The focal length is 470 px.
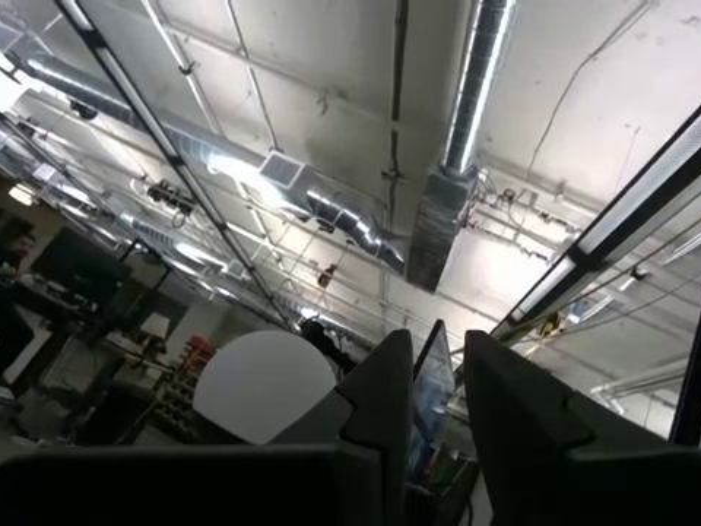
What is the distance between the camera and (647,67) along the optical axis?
1679 mm

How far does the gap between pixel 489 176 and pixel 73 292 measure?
364.8cm

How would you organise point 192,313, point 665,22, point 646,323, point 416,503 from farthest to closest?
point 192,313
point 646,323
point 665,22
point 416,503

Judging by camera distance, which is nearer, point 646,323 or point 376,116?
point 376,116

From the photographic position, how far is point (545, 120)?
6.945 ft

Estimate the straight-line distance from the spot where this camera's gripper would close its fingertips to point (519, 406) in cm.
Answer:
4.0

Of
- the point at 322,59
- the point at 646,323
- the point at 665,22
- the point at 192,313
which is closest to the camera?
the point at 665,22

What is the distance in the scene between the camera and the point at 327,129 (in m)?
2.986

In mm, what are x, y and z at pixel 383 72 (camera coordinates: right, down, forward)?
(169, -950, 2356)

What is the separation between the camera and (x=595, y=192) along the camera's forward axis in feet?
7.714

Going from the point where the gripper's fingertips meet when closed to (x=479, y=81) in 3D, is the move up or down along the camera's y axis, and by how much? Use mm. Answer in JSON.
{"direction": "up", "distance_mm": 737}

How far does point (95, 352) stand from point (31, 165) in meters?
2.109

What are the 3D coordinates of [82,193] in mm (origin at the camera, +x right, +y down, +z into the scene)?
(-2671, -696, 5009)

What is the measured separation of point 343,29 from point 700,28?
1468 millimetres

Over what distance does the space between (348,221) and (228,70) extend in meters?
1.325

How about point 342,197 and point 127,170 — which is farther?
point 127,170

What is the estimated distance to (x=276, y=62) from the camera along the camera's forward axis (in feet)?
8.784

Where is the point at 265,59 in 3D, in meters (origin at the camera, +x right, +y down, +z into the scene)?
(-0.469, -1.137, 2.700)

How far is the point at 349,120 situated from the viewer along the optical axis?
2811 millimetres

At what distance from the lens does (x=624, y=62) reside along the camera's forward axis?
67.03 inches

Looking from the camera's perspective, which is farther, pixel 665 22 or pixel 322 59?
pixel 322 59

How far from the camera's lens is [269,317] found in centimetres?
525.7

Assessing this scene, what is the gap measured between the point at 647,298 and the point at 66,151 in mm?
5476

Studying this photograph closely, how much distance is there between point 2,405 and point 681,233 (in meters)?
4.496

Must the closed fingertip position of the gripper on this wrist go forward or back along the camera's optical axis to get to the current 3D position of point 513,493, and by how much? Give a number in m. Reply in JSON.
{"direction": "back", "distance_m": 0.037}

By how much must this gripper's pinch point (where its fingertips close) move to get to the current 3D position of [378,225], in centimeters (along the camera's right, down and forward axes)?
(21.3, -31.4, 363.4)

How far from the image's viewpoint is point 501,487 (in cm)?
7.5
